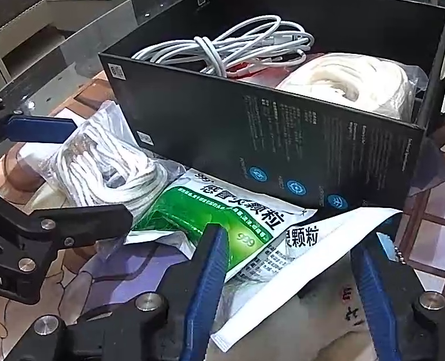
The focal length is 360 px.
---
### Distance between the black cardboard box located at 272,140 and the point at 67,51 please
39.6cm

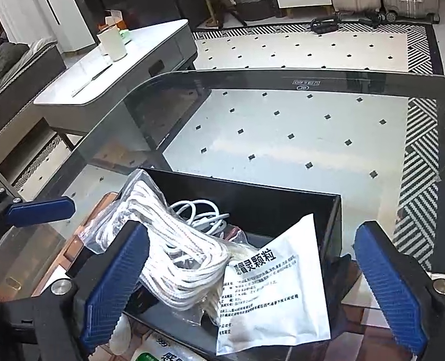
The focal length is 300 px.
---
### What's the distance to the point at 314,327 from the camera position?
12.3cm

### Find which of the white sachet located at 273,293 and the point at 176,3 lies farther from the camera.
the point at 176,3

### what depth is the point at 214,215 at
24.4cm

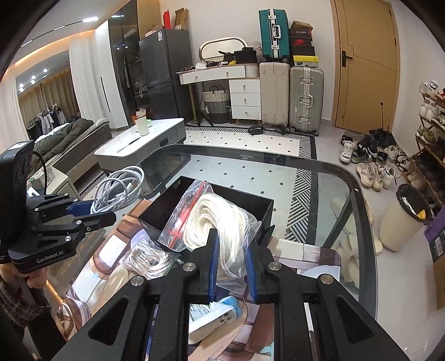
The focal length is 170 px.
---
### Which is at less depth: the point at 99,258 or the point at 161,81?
the point at 99,258

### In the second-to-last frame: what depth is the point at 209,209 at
25.0cm

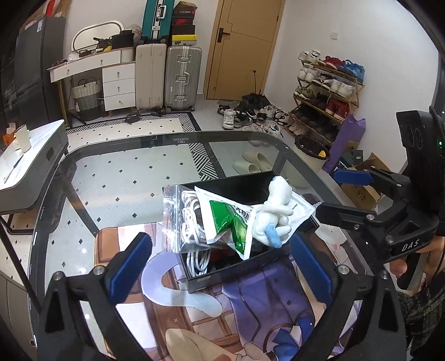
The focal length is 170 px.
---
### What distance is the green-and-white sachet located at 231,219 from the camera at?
15.2cm

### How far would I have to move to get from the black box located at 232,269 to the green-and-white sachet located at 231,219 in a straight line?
5.2cm

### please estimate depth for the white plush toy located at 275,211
18.5cm

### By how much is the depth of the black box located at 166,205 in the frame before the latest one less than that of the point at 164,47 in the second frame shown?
75.8cm

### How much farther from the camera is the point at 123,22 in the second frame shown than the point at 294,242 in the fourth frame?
214.1cm

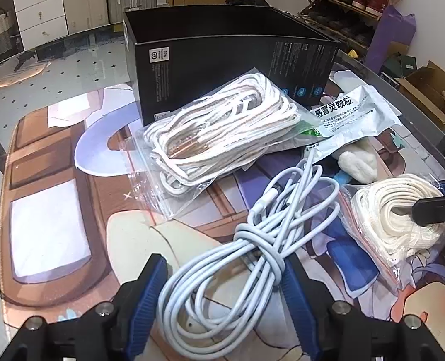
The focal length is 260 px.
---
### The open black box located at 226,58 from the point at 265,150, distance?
7.4cm

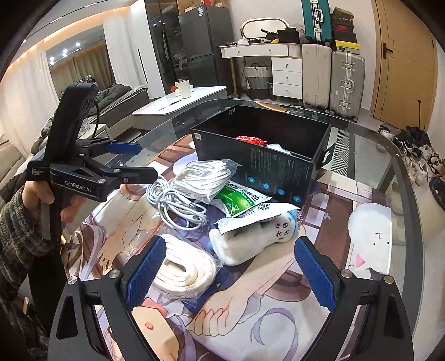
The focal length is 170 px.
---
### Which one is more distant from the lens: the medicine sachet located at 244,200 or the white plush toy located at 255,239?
the medicine sachet

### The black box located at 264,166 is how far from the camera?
19.4cm

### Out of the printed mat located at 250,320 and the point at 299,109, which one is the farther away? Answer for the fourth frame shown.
the point at 299,109

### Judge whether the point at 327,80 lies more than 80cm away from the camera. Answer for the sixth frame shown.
yep

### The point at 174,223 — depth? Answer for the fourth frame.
16.4cm

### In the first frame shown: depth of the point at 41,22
155.4cm

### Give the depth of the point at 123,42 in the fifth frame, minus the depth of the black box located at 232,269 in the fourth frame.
122.3cm

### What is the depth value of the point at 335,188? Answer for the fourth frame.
116.3cm

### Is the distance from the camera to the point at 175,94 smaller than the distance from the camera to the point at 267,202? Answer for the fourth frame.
nope

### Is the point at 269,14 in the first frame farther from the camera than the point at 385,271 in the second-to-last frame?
yep

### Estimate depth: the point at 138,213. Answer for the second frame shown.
21.6cm

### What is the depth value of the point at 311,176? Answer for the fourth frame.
43.4cm

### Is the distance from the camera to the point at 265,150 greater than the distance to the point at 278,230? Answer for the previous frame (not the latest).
yep

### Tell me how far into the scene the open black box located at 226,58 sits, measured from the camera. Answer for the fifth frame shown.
16.8cm

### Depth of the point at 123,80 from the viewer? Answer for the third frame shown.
192.5cm

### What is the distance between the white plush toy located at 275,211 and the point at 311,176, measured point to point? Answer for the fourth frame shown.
31.9cm

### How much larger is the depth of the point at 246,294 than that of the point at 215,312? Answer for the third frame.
6.1cm

